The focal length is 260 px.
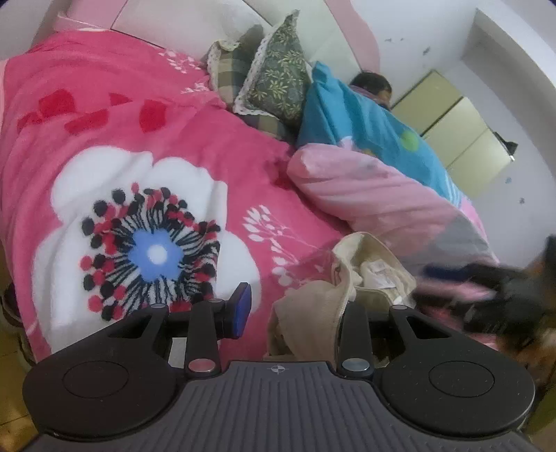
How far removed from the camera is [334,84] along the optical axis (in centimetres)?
52.8

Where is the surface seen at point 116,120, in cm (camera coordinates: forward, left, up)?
(19.3, 15.2, 10.1)

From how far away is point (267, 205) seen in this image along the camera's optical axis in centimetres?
34.5

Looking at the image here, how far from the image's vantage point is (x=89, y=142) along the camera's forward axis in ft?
0.549

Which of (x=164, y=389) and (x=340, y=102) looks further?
(x=340, y=102)

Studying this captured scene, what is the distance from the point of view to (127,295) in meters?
0.139

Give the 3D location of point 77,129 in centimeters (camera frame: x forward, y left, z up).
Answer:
(15.8, 17.1, 8.4)

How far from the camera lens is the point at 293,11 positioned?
46.9 centimetres

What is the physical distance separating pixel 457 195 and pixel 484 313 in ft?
1.587

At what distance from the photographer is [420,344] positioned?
0.210 feet

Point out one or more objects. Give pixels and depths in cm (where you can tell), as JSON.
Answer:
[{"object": "blue cover", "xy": [365, 121], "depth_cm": 52.3}, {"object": "pink floral blanket", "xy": [145, 180], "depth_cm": 19.7}, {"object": "beige garment", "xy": [313, 313]}, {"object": "pink striped quilt", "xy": [375, 198], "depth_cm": 44.2}]

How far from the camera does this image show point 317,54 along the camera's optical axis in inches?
29.49

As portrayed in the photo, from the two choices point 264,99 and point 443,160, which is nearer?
point 264,99

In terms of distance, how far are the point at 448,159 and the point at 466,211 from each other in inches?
59.68

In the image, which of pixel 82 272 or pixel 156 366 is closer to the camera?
pixel 156 366

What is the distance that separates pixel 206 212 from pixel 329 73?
18.75 inches

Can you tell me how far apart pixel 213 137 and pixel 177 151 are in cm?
9.5

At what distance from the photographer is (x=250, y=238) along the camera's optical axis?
270 mm
